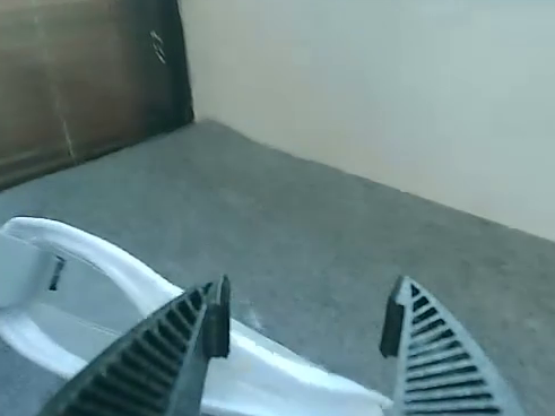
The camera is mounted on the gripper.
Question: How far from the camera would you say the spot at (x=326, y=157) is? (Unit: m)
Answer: I'd estimate 0.601 meters.

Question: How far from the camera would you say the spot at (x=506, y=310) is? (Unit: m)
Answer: I'd estimate 0.383 meters.

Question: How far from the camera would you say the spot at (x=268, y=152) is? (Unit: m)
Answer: I'd estimate 0.645 meters.

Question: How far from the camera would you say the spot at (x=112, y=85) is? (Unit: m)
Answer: I'd estimate 0.656 meters.

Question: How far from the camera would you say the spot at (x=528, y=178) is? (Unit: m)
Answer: I'd estimate 0.440 meters.

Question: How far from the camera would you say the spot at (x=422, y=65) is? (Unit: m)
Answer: I'd estimate 0.462 meters.

